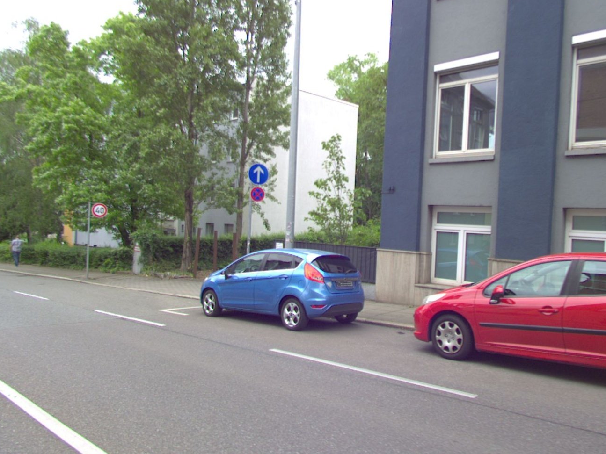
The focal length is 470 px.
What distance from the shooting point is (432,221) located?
11.0 metres

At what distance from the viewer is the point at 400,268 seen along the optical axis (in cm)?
1118

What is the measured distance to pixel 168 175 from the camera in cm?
2013

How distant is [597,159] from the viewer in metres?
8.48

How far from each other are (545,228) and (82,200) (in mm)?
21317

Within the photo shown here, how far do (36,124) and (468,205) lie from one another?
2293 cm

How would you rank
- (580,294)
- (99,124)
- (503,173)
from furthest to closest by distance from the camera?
(99,124) → (503,173) → (580,294)

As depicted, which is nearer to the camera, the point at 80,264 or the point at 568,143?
the point at 568,143

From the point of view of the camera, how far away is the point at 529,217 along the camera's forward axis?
9145 millimetres

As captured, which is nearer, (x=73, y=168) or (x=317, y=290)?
(x=317, y=290)

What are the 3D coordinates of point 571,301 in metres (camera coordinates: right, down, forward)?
(3.05, 0.83, 5.16)

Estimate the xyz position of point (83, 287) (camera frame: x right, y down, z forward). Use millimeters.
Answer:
(-8296, 2219, 18131)

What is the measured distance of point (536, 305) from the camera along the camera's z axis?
17.7 feet

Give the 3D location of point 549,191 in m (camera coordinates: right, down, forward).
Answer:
(4.81, -0.67, 8.87)

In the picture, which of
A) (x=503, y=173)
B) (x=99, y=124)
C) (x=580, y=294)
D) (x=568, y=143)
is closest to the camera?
(x=580, y=294)

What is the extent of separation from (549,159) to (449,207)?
2502mm

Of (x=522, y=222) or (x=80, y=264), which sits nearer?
(x=522, y=222)

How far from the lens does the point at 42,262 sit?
28699 millimetres

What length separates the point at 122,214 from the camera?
80.6 feet

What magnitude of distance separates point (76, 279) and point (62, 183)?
557 cm

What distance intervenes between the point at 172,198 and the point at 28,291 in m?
9.14

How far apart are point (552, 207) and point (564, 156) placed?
989 mm

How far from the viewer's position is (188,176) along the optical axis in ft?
64.1
